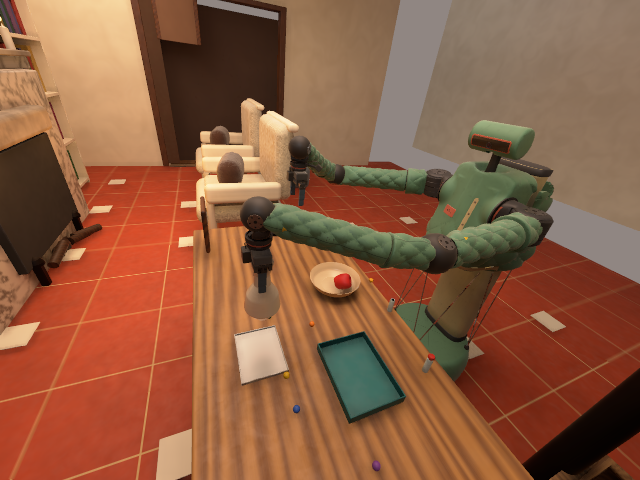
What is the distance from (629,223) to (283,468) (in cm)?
629.5

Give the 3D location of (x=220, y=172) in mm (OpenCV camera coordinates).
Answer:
(-786, -533, 2091)

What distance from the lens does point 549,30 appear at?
4946 mm

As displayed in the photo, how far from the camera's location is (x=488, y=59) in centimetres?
602.6

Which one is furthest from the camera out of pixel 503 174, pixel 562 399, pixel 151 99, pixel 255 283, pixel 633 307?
pixel 151 99

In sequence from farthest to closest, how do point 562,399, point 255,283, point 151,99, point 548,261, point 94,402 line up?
point 151,99
point 548,261
point 562,399
point 94,402
point 255,283

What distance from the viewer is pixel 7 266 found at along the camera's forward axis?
1.667 m

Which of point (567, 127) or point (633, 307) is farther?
point (567, 127)

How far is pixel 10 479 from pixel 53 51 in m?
4.586

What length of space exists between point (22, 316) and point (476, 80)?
848.9 centimetres

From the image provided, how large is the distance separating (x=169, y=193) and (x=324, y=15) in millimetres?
3672

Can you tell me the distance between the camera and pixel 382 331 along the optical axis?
3.223ft

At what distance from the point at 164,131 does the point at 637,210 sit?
756.2 cm

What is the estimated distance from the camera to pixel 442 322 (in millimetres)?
1655

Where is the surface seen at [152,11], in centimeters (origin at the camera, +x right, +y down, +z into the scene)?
(-219.7, -299.8, 347.2)

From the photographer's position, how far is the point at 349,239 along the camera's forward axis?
0.645m

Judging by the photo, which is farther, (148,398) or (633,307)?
(633,307)

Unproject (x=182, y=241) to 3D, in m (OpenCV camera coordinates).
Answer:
(-1.340, 0.015, 2.579)

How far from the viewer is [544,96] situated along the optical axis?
16.817ft

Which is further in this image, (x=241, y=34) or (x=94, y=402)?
(x=241, y=34)

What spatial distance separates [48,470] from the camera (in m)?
1.093

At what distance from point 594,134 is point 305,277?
6.136m

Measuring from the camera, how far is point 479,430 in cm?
72.3
